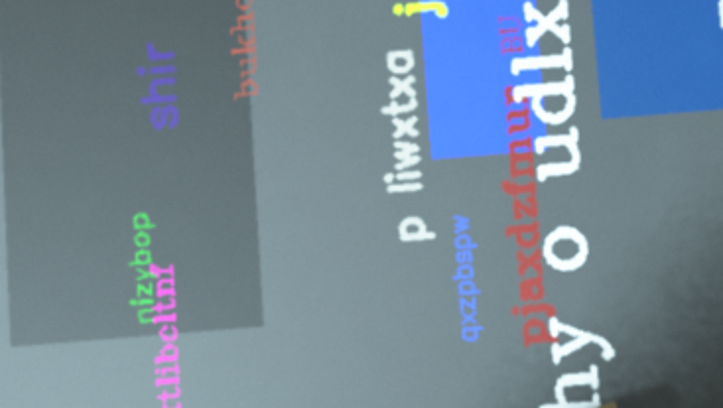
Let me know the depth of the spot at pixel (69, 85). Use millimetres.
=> 186
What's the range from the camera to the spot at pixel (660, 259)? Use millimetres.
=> 170
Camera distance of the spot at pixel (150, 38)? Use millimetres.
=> 184
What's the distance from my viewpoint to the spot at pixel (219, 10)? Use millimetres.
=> 183
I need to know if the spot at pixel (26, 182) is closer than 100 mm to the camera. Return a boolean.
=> false
